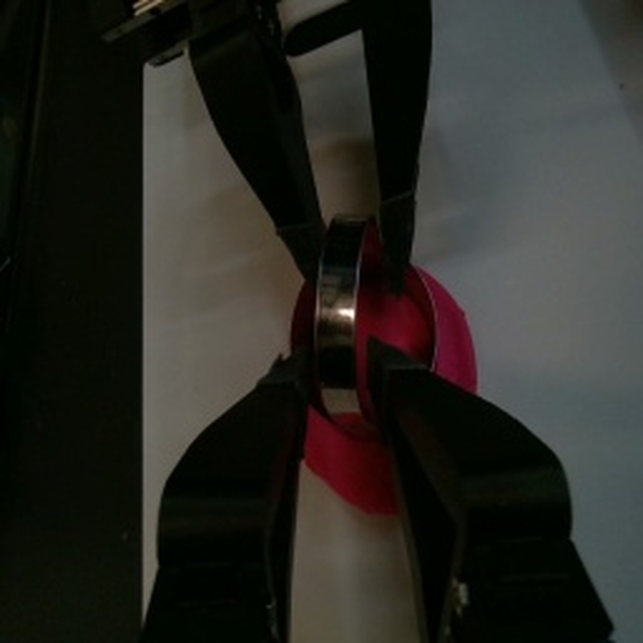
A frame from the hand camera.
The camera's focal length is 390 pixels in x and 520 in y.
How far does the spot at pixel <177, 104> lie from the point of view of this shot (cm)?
Approximately 25.1 cm.

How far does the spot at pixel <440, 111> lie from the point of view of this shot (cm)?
Approximately 20.2 cm.

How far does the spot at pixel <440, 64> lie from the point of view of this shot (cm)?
Approximately 20.9 cm.

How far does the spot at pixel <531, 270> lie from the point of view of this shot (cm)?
Approximately 17.7 cm.

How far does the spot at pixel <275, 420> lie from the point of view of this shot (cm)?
Approximately 9.4 cm.

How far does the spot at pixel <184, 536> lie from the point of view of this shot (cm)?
Approximately 7.0 cm.

